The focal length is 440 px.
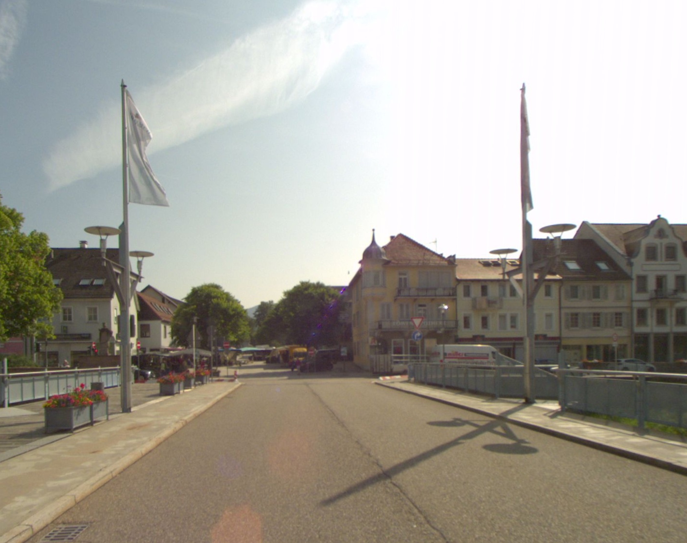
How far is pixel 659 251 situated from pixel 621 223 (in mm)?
7851

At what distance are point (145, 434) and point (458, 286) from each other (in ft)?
133

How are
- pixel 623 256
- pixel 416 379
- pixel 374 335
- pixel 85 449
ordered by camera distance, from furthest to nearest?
pixel 623 256 → pixel 374 335 → pixel 416 379 → pixel 85 449

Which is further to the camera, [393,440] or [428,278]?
[428,278]

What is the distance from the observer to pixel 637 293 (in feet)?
161

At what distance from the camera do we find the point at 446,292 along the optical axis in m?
44.5

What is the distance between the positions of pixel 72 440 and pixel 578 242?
56230mm

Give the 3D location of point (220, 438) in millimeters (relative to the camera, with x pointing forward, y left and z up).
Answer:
(8386, 2546, -3388)

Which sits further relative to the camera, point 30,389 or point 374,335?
point 374,335

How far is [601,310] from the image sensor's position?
157 ft

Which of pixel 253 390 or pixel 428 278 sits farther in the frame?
pixel 428 278

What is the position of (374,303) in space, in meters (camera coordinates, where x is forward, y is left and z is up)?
(43.65, -2.75, -3.29)

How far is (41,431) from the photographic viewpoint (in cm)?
845

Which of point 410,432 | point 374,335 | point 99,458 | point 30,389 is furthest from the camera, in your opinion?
point 374,335

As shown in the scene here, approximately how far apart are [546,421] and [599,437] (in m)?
1.79

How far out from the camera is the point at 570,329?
47.0 meters

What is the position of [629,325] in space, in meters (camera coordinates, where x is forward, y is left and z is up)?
(48.18, -29.07, -5.99)

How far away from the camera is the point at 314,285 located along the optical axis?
5034 centimetres

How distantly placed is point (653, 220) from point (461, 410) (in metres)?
49.5

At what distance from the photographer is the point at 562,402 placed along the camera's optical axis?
34.6 ft

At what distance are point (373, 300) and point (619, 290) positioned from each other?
2576cm

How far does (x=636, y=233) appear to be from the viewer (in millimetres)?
53092

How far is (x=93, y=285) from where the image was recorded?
4015cm
